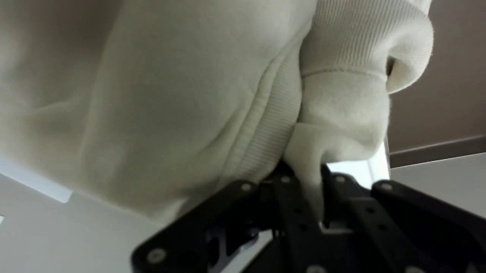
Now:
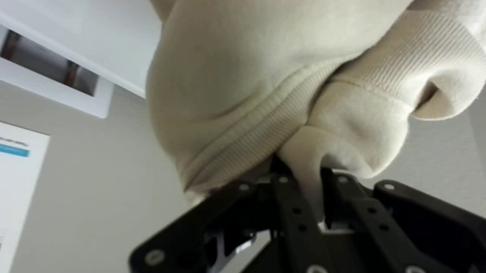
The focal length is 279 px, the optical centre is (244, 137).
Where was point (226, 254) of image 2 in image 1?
on the gripper
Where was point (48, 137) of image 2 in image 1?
[3, 217]
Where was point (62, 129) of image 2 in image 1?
[16, 210]
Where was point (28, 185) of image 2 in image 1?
out of view
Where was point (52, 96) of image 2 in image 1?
[17, 177]
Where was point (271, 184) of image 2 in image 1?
on the gripper
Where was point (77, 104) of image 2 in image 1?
[38, 187]
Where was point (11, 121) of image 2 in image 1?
out of view
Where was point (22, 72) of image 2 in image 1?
out of view
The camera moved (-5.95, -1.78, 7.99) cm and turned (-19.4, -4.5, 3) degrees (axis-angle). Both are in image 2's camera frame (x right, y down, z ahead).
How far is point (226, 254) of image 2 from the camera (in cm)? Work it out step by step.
Match in image 1: it moves with the camera, so can't triangulate
Depth: about 11.2 cm
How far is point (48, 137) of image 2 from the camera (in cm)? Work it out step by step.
Match in image 1: (3, 217)
Lens distortion: small
Without the rotation = (3, 217) rotated by (19.4, 4.5, -3) degrees = (49, 129)
Disparity in y = 129 - 137 = -8 px, too small to triangulate
Depth: about 55.0 cm
